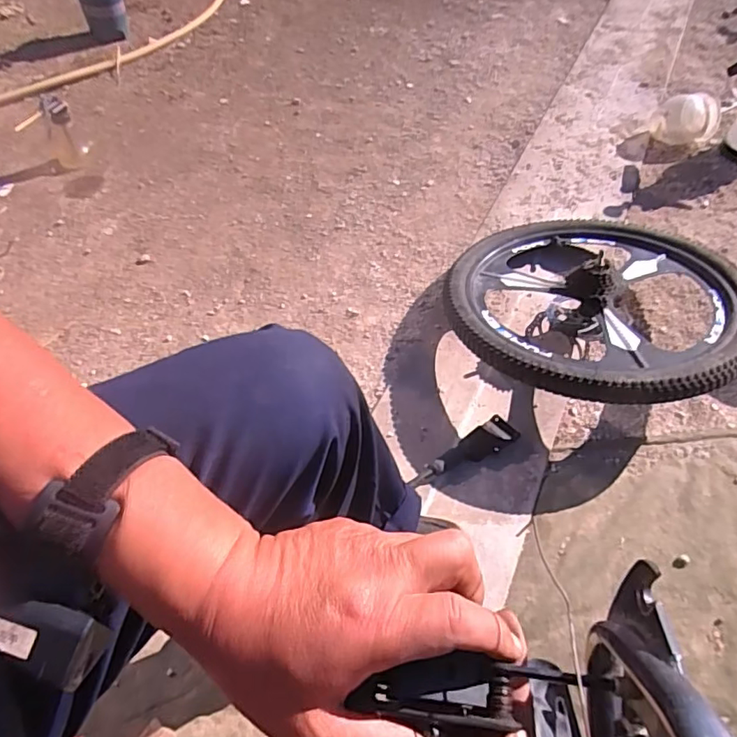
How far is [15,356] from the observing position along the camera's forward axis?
0.276m

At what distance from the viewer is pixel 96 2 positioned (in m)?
1.630

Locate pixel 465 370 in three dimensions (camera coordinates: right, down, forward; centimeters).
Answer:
(17.5, 0.2, 96.3)

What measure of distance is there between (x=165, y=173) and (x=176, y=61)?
56.2 centimetres

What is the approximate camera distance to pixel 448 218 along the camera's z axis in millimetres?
1197

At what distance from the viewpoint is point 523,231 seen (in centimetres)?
110.4

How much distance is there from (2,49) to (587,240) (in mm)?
1843

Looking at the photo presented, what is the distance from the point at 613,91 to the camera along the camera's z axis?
4.556 feet

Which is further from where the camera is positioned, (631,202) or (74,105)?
(74,105)

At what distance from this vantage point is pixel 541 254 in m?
1.087

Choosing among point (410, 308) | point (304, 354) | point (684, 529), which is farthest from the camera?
point (410, 308)

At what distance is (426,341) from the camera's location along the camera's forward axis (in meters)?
1.006

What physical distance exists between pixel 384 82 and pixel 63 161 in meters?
0.874

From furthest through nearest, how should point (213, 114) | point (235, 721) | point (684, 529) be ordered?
point (213, 114)
point (684, 529)
point (235, 721)

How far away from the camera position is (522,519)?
0.801 meters

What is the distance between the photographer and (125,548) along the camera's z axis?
25.0 cm

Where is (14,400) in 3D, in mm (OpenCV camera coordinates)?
(-171, 15, 262)

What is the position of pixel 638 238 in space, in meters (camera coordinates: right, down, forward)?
(0.527, -0.254, 1.025)

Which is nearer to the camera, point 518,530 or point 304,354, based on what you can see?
point 304,354

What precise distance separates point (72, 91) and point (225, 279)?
0.937 metres

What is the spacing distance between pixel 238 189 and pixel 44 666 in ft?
3.891

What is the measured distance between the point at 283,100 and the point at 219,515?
1.458 meters

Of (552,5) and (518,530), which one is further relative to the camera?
(552,5)
